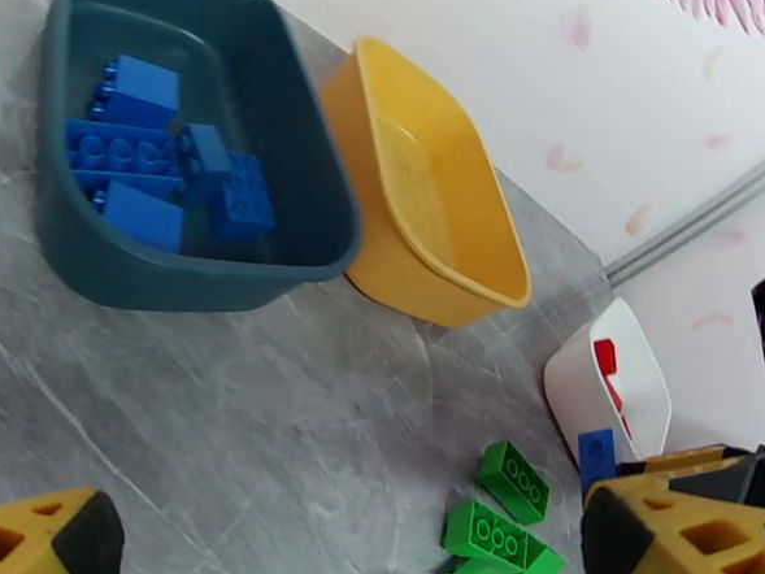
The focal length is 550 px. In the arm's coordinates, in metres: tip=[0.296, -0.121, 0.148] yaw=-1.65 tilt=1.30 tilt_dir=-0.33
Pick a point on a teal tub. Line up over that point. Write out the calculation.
Teal tub: pixel (175, 283)
Spot straight below the gripper: (111, 561)
Error right in the picture ≈ -0.011 m (measured parallel to the ground, though from here the point appears right of the landing spot)
Error up in the picture ≈ 0.105 m
Picture right, in the arm's axes = (cos(yaw), sin(yaw)) = (cos(-1.65), sin(-1.65)) = (-0.079, -0.997)
Picture up, in the arm's axes = (-sin(yaw), cos(yaw)) = (0.997, -0.079)
Move = error right × picture right + error up × picture up = -0.011 × (-0.079, -0.997) + 0.105 × (0.997, -0.079) = (0.106, 0.003) m
Goal = tip + move = (0.296, -0.121) + (0.106, 0.003) = (0.402, -0.118) m
Distance to move = √(0.106² + 0.003²) = 0.106 m
Already lined up (within 0.02 m)? 0.106 ≥ 0.02, so no
